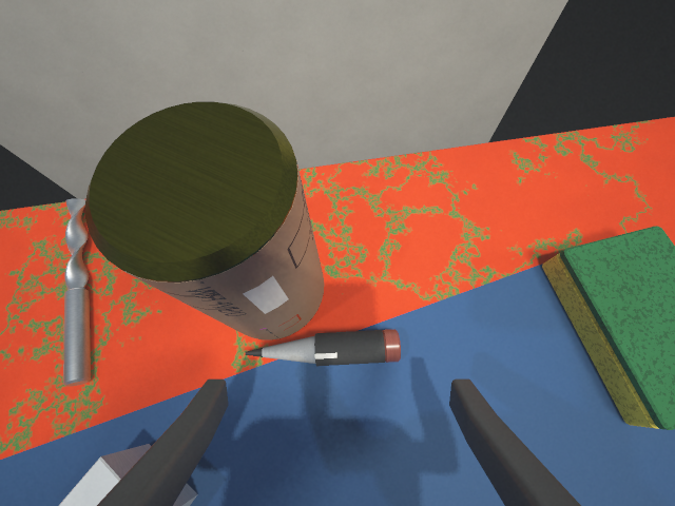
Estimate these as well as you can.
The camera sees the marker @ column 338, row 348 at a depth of 17.7 cm.
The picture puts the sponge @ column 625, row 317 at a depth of 17.1 cm.
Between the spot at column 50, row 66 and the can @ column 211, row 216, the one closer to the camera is the can @ column 211, row 216.
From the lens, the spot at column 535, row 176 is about 23.7 cm away.
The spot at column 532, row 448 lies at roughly 17.2 cm from the camera.
